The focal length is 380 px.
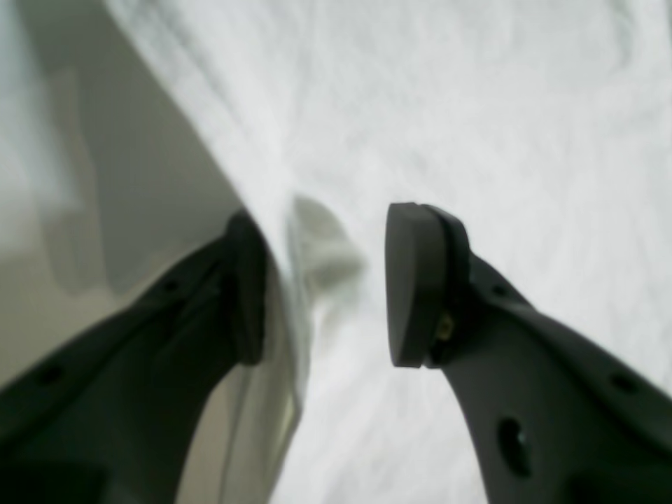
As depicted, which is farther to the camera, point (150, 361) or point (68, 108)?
point (68, 108)

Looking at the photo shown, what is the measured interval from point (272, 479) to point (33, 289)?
8.4 cm

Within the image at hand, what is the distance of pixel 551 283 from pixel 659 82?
0.113m

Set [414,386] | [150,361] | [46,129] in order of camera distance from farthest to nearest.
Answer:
[414,386], [46,129], [150,361]

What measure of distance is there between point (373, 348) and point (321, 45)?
0.101m

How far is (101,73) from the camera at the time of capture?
0.327 feet

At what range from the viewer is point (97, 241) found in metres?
0.098

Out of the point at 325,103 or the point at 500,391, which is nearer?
the point at 500,391

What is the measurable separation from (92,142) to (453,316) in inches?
3.95

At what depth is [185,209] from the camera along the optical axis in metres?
0.105

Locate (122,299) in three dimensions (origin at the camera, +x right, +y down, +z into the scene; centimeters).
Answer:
(-5.6, 1.3, 10.0)

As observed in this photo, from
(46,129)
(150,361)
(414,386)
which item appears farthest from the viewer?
(414,386)

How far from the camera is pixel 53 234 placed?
9.5 cm

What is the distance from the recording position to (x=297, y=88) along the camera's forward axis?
0.122 m

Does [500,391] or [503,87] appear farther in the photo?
[503,87]

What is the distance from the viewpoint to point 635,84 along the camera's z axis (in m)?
0.175

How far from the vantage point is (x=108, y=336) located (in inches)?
2.61

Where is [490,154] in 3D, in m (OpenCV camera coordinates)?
(0.061, -0.039, 0.152)

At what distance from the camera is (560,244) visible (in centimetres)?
16.6

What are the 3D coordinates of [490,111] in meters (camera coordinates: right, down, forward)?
(0.061, -0.055, 0.150)

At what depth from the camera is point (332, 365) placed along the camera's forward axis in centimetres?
12.2

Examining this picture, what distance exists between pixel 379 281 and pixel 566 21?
140 millimetres

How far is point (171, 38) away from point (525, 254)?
0.148 m
